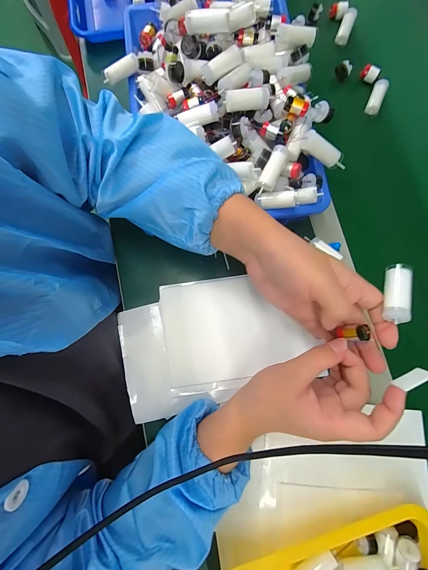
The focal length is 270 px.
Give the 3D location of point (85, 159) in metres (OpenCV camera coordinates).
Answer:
(-0.127, -0.124, 0.266)

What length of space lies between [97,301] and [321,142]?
31.9 cm

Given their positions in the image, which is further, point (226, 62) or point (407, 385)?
point (226, 62)

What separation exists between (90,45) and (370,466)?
768 mm

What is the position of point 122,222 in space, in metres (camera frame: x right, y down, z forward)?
(-0.134, -0.093, 0.397)

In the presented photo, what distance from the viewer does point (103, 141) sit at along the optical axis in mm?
254

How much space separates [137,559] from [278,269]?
0.966 feet

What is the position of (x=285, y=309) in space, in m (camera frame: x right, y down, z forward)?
(0.077, 0.026, 0.289)

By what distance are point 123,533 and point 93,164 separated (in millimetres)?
374

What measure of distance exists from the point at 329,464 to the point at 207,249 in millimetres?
298

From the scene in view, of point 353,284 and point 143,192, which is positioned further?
point 143,192

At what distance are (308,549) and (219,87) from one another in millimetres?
511

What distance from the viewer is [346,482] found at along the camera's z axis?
1.047ft

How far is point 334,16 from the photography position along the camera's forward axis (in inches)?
18.75

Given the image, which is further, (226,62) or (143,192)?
(226,62)

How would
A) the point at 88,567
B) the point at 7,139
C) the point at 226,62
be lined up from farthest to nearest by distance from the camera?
the point at 226,62
the point at 88,567
the point at 7,139

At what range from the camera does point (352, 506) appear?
1.010ft

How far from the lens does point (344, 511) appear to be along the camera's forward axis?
30.5cm

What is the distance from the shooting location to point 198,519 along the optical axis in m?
0.255

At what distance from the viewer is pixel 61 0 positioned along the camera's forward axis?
99.0 cm

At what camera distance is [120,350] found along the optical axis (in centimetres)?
37.6

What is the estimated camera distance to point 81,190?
0.279 meters

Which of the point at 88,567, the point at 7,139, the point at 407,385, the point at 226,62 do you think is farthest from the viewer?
the point at 226,62
